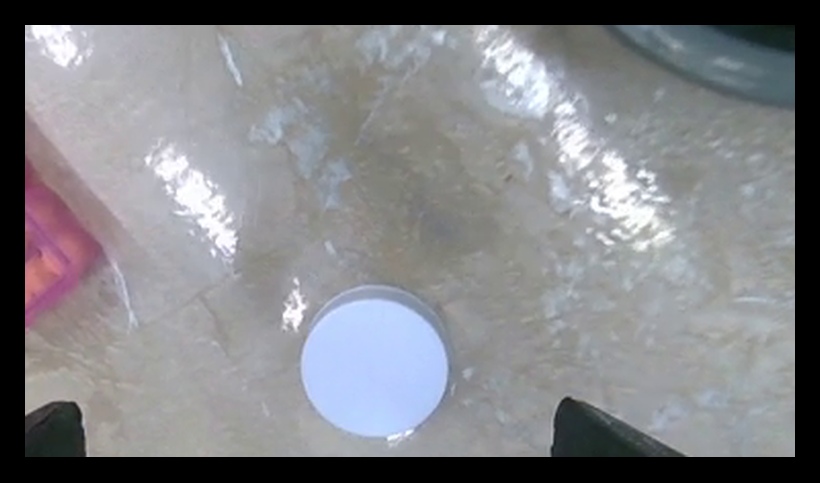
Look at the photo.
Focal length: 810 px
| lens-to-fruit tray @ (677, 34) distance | 0.132 m |
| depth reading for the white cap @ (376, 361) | 0.209 m |
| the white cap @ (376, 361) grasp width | 0.039 m |
